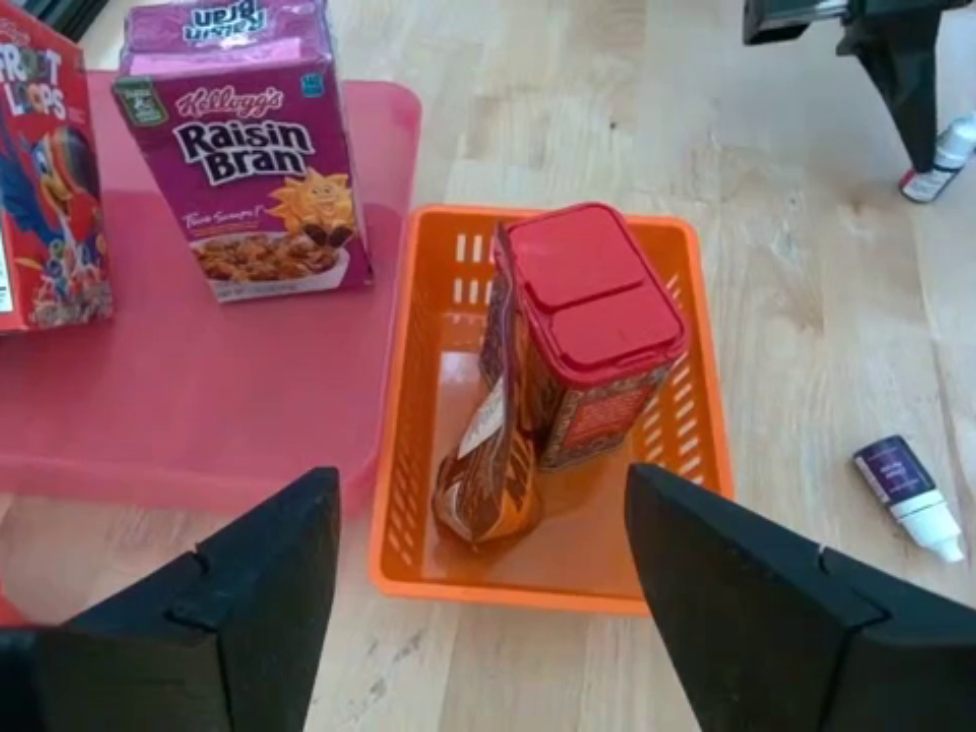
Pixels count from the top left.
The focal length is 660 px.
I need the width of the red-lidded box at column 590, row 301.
Approximately 4.8 centimeters
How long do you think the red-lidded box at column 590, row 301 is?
Approximately 8.4 centimeters
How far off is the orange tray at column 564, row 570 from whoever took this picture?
Approximately 24.9 centimeters
